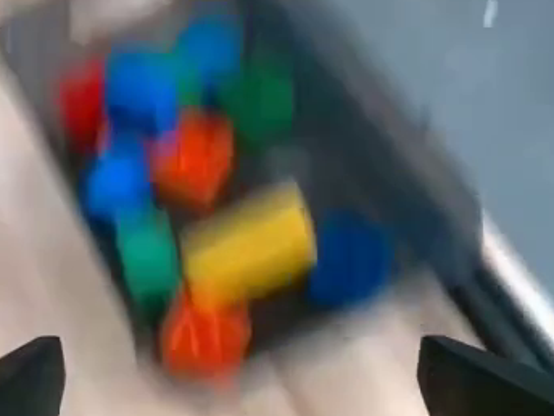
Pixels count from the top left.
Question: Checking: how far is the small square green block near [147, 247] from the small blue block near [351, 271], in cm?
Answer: Around 9.5 centimetres

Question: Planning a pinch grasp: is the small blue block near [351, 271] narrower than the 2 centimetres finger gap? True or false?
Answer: False

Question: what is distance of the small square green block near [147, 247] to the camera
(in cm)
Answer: Around 23.6 centimetres

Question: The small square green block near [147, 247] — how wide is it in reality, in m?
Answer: Around 0.026 metres

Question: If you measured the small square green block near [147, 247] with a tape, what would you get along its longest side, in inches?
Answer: Around 1.7 inches

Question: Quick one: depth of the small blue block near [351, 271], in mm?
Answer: Around 241 millimetres

